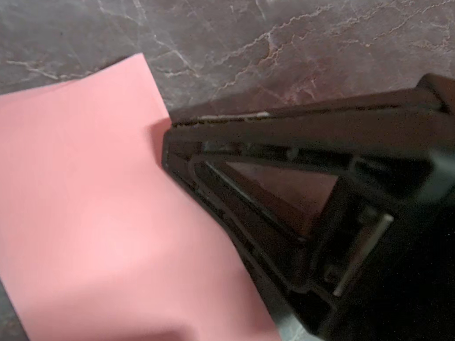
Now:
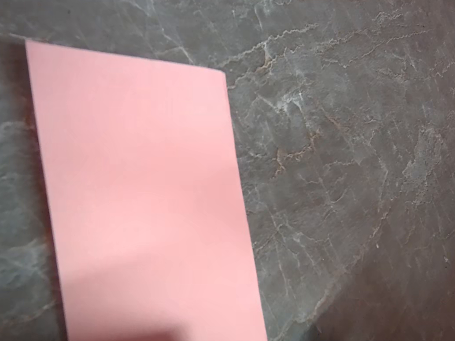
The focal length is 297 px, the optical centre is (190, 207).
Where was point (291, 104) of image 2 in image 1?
[302, 93]
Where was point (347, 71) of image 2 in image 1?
[371, 50]
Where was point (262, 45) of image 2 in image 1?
[266, 36]
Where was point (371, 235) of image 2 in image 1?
hidden
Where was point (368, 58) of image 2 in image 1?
[398, 32]
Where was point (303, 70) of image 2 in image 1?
[316, 56]
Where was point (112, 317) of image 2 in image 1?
[107, 318]
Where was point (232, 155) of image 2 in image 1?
hidden
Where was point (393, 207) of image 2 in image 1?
hidden
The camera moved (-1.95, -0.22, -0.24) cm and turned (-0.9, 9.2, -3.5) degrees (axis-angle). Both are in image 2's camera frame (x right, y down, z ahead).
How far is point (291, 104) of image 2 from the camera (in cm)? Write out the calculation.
Match in image 1: (302, 93)
Lens distortion: small, but non-square pixels can throw off triangulation
Depth by eye ≈ 16.2 cm
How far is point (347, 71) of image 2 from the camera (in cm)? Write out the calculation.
Match in image 1: (371, 50)
Lens distortion: small, but non-square pixels can throw off triangulation
Depth by eye ≈ 20.1 cm
